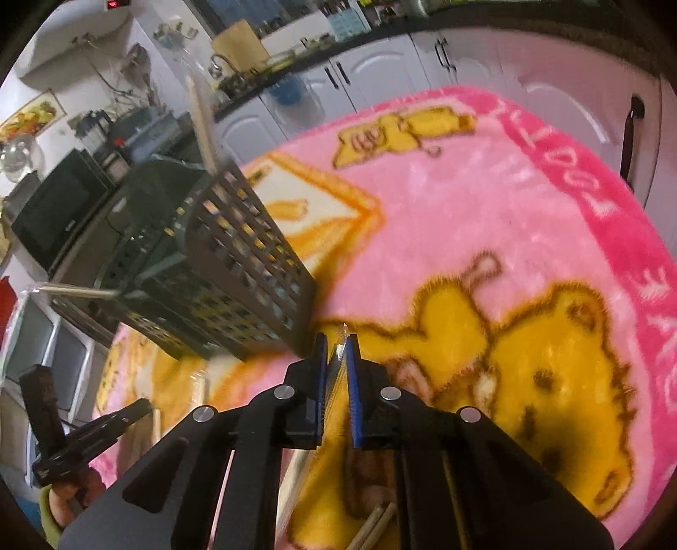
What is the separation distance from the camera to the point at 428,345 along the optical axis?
0.141 meters

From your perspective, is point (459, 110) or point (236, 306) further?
point (459, 110)

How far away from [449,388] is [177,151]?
5.774 feet

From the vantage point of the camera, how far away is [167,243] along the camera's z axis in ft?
0.503

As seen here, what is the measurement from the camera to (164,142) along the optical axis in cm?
102.6

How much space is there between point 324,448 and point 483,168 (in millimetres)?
267

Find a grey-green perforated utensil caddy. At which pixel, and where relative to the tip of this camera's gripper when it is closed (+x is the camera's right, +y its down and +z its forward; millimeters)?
(220, 262), offset (-59, -44, -9)

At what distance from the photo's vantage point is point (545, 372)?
98 millimetres

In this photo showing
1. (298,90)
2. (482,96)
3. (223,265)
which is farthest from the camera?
(298,90)

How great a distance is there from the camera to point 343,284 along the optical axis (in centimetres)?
19.9

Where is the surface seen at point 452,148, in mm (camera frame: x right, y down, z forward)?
(131, -147, 247)

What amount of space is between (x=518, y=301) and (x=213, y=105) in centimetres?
206.6

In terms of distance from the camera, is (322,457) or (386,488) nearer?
(386,488)

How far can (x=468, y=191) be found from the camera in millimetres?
199

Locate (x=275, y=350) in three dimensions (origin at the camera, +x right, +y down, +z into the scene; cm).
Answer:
(-4.5, 5.3, 18.2)

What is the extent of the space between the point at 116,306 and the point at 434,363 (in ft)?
0.825

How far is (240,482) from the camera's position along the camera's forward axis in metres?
0.043

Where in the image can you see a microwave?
[59,216]

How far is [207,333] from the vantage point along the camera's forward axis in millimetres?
170
